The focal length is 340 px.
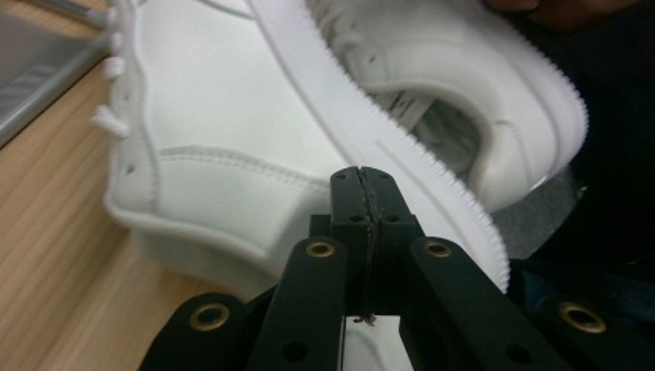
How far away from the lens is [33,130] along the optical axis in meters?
0.185

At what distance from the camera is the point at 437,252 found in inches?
2.88

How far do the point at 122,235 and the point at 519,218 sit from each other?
3.872 ft

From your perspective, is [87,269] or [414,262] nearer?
[414,262]

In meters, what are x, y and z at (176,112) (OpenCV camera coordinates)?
(-0.052, -0.025, 0.114)

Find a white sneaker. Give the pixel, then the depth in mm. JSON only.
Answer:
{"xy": [217, 116], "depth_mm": 118}

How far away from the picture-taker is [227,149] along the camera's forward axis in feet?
0.369

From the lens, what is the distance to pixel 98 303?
0.490ft

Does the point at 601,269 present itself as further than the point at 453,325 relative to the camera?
Yes

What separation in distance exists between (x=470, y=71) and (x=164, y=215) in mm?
164

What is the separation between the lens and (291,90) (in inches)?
5.11

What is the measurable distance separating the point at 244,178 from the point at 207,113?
29mm

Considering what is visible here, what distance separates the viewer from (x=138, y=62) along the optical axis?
11.7 centimetres

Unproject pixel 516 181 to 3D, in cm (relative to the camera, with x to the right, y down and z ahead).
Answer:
(10.1, -0.2, 17.9)

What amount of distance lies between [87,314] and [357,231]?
0.139 metres

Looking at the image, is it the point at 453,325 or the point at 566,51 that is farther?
the point at 566,51

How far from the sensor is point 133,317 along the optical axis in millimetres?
150

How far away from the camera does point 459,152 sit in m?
0.236
